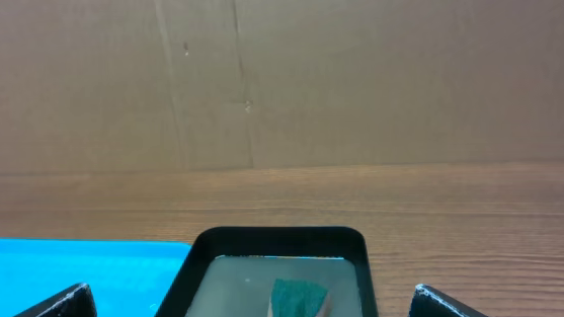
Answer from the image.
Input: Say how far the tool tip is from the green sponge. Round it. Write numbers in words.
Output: Twenty-one centimetres
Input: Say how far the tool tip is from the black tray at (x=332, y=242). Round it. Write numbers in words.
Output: Thirty centimetres
